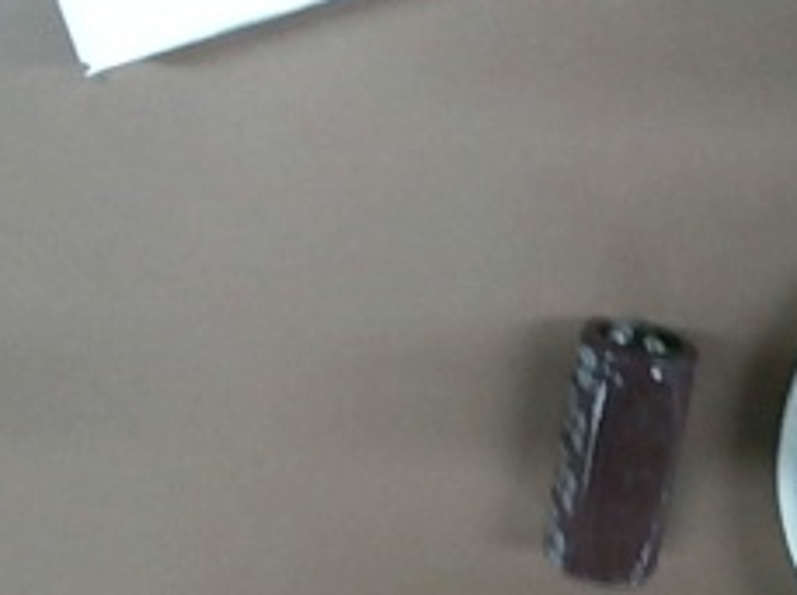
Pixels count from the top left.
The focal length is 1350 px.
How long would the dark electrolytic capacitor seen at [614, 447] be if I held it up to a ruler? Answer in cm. 6.4 centimetres or so.
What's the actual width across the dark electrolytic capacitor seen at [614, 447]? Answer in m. Probably around 0.027 metres.
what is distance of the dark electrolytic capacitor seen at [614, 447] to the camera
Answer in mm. Somewhere near 328 millimetres.
